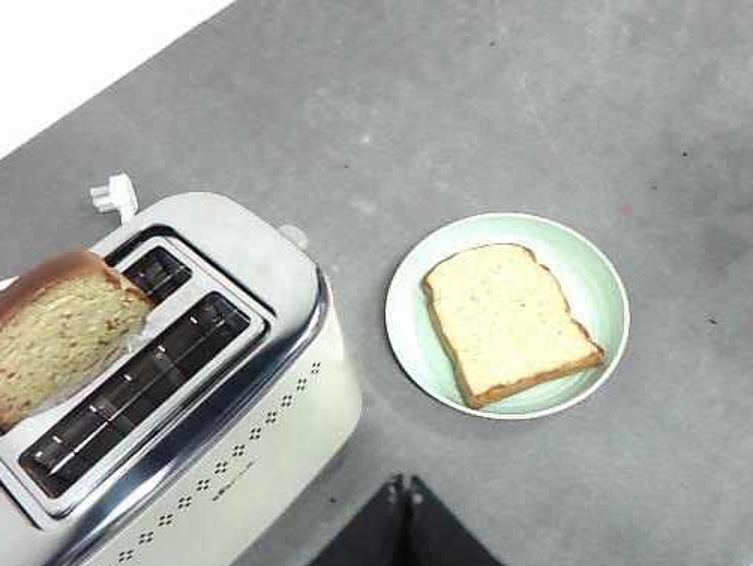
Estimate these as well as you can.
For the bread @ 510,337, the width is four inches.
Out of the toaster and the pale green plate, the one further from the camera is the pale green plate.
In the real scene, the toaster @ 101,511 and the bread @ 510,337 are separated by thirteen inches, point to point.
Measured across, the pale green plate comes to eight inches.
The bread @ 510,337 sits twenty-two inches from the camera.
